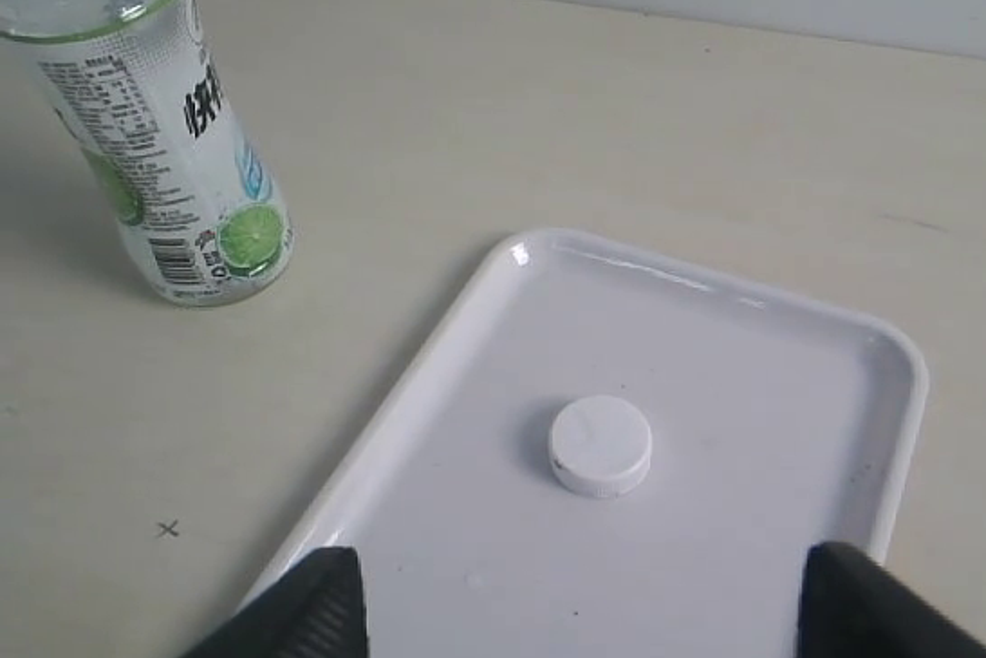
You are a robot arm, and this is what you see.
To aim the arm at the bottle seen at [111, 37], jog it 15.6 centimeters left and 7.1 centimeters up.
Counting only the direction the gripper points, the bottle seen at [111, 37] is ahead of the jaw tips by 22.5 centimeters.
